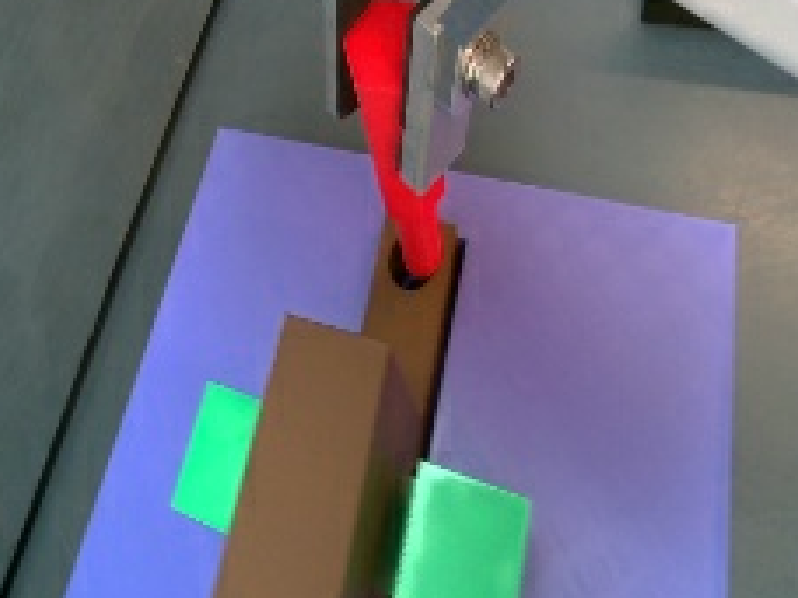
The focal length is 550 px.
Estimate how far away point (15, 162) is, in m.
0.30
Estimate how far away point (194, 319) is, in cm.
24.6
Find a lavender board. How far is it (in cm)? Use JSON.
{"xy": [589, 365], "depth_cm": 20.2}
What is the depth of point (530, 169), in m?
0.29
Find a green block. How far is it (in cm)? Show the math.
Position in the image: (460, 578)
Edge pixels: (405, 550), (522, 572)
Size in the image = sqrt((522 - 405)^2 + (572 - 550)^2) = 119 px
True size ≈ 3.0 cm
Depth = focal length * true size / size in the image = 550 * 3.0 / 119 = 13.9 cm
